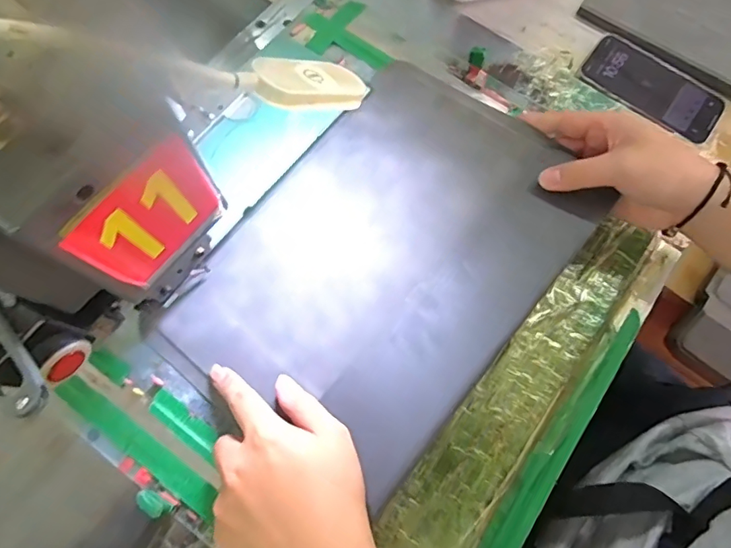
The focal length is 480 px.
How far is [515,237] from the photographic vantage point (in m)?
0.395

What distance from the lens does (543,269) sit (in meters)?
0.373

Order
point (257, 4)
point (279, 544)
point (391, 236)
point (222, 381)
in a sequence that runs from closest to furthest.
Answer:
point (279, 544) < point (222, 381) < point (391, 236) < point (257, 4)

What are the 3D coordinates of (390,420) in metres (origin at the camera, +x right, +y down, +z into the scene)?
(0.019, 0.106, 0.344)

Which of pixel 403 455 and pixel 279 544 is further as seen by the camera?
pixel 403 455

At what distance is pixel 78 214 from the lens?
20.4 cm

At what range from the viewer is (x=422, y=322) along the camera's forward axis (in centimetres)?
36.8

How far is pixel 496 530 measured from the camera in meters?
0.367

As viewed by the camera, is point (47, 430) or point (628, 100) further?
point (628, 100)

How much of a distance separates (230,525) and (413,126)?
353 millimetres

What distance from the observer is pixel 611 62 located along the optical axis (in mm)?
492

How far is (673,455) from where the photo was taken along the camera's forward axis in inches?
17.94

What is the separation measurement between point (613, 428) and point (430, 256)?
0.278m

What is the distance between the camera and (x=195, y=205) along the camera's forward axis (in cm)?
26.7

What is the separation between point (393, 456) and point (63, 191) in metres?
0.252

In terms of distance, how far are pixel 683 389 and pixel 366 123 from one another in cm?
45.9

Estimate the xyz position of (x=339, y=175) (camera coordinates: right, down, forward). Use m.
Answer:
(-0.023, -0.089, 0.436)

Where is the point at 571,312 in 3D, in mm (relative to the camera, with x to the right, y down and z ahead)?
(179, 34, 406)

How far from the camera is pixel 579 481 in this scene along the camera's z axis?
1.500ft

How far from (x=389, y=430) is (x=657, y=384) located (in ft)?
1.212

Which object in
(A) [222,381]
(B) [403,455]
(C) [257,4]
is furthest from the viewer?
(C) [257,4]

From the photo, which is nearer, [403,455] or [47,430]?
[403,455]

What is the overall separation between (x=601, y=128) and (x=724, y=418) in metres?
0.336
